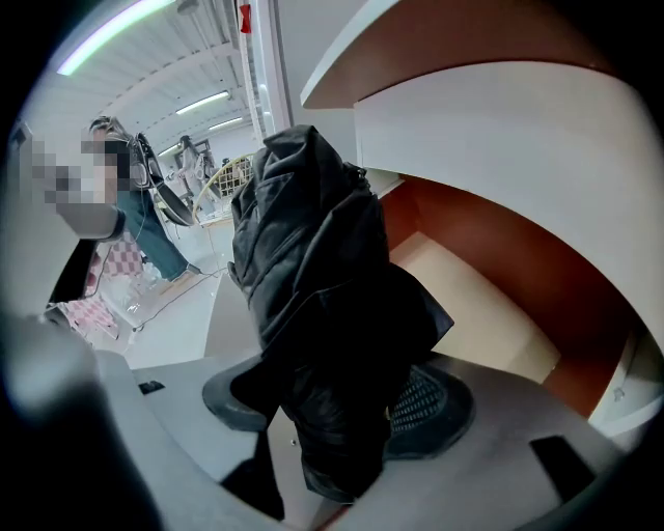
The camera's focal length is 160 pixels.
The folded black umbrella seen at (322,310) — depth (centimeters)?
7.1

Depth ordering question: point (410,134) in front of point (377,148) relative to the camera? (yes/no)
Yes

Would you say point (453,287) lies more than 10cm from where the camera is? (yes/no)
Yes

